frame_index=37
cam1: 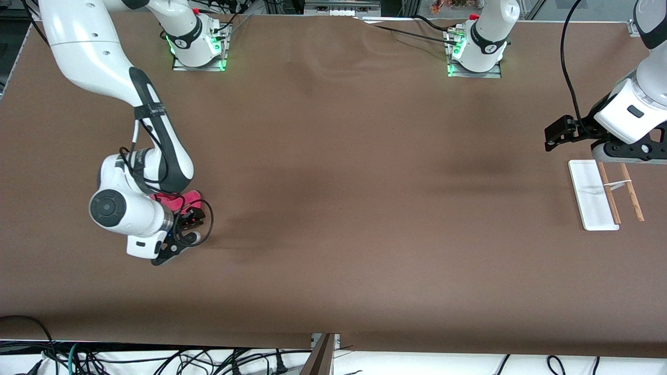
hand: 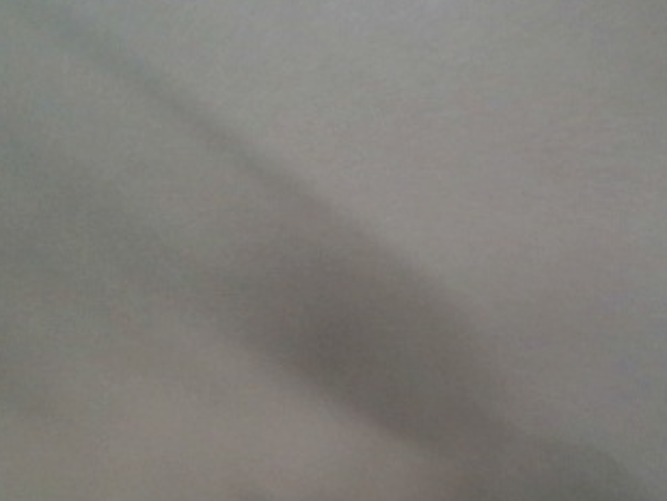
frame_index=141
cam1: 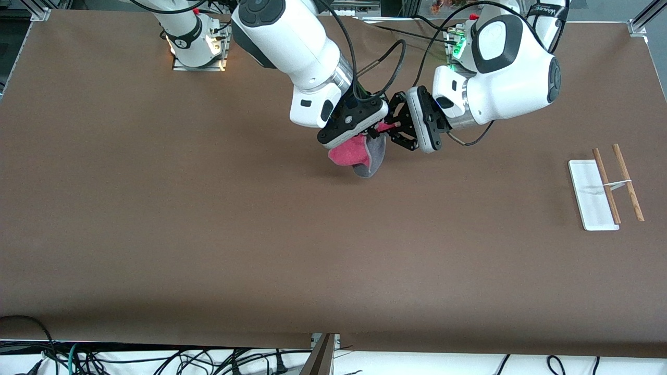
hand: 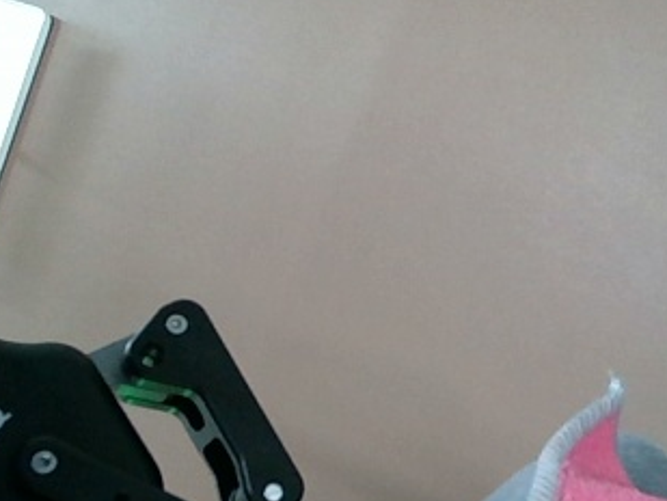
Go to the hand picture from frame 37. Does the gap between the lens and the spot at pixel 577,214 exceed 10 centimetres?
Yes.
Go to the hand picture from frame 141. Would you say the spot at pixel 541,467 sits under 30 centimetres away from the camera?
Yes.
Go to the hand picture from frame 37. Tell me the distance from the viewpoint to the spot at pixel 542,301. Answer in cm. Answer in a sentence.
The camera is 20.8 centimetres from the spot at pixel 542,301.
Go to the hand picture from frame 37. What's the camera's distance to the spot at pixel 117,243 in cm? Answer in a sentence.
The spot at pixel 117,243 sits about 22.2 centimetres away.
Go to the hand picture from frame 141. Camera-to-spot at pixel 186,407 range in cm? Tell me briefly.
Around 23.8 centimetres.
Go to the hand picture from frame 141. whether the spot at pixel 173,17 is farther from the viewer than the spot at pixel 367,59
Yes.
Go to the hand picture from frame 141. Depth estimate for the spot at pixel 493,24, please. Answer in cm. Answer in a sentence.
Its depth is about 62.4 centimetres.
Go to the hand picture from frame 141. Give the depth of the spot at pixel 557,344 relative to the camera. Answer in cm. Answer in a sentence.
The camera is 55.7 centimetres from the spot at pixel 557,344.
